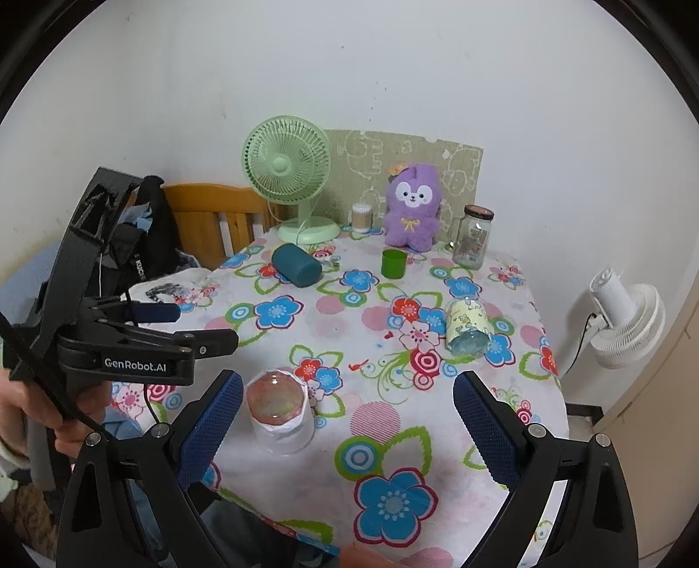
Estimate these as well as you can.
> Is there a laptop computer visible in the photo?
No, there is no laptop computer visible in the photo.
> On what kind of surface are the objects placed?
A table with a floral covering.
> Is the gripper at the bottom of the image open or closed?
It is open.
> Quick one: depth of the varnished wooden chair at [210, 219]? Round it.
0.90 meters
